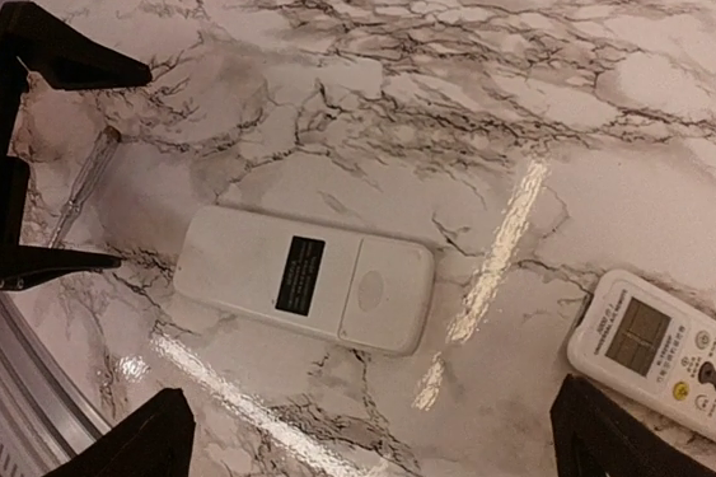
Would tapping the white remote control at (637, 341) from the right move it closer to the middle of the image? yes
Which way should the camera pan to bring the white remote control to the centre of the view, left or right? right
